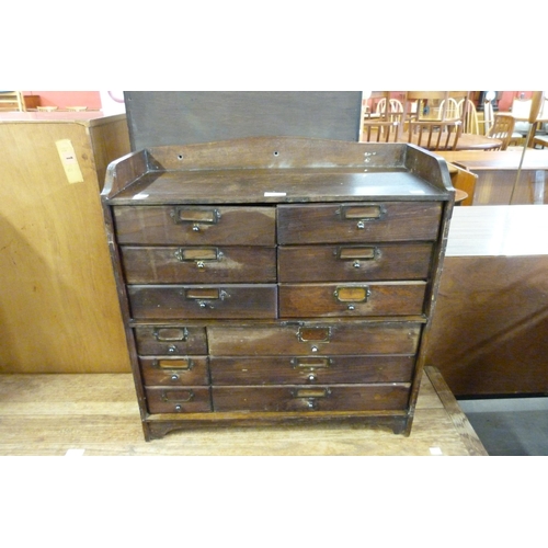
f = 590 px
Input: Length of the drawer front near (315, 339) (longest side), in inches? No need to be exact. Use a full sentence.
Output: In real life, the drawer front near (315, 339) is about 16 in long.
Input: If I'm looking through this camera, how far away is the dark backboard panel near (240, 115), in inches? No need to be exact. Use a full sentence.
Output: The dark backboard panel near (240, 115) lies at roughly 48 in from the camera.
